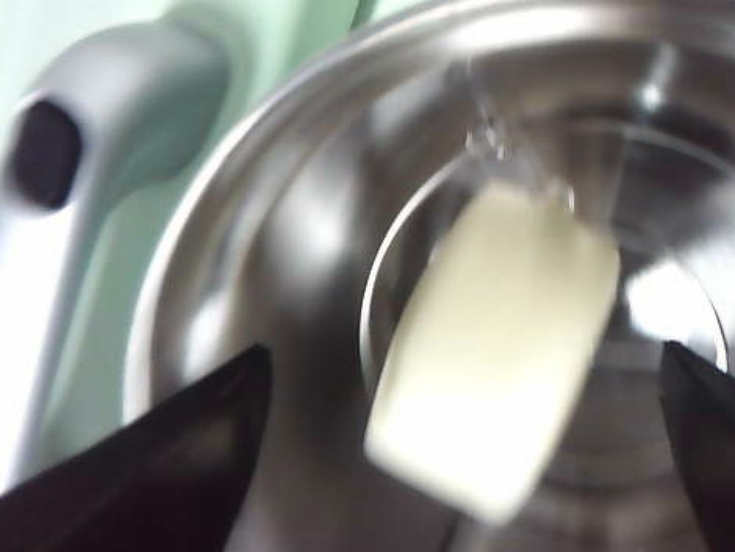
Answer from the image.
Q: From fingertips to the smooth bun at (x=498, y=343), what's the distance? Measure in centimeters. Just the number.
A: 0.8
